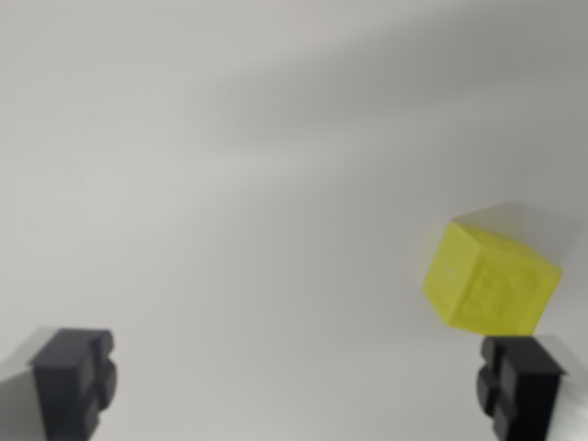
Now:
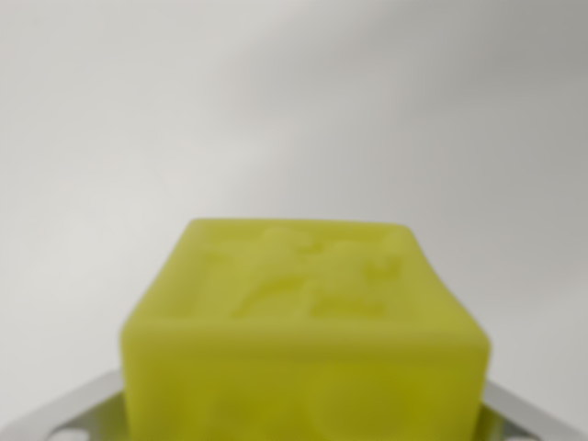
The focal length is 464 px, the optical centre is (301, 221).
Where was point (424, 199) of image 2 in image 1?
[563, 305]
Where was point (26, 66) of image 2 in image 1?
[270, 103]
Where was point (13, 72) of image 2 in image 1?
[257, 104]
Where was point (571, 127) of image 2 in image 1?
out of view
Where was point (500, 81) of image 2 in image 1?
out of view
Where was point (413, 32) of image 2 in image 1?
out of view
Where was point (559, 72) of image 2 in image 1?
out of view
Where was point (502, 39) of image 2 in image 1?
out of view
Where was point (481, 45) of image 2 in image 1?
out of view
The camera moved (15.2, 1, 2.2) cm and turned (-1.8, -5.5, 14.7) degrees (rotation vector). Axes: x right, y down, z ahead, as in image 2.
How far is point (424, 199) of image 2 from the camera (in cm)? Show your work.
In image 1: (563, 305)
Lens distortion: small
Corrected for the turn = (563, 305) rotated by (1.8, 5.5, -14.7) degrees = (636, 216)
Shift in x = 636 - 424 = 212 px
Pixels from centre = 636 - 301 = 335 px
Depth = (focal length * move right - pixels from centre * move ahead) / shift = (464 * 15.2 - 335 * 2.2) / 212 = (7052.8 - 737) / 212 = 6315.8 / 212 = 29.8 cm
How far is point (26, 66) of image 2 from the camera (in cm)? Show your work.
In image 1: (270, 103)
Lens distortion: small
Corrected for the turn = (270, 103) rotated by (1.8, 5.5, -14.7) degrees = (283, 94)
Shift in x = 283 - 26 = 257 px
Pixels from centre = 283 - 301 = -18 px
Depth = (focal length * move right - pixels from centre * move ahead) / shift = (464 * 15.2 - (-18) * 2.2) / 257 = (7052.8 - (-39.6)) / 257 = 7092.4 / 257 = 27.6 cm
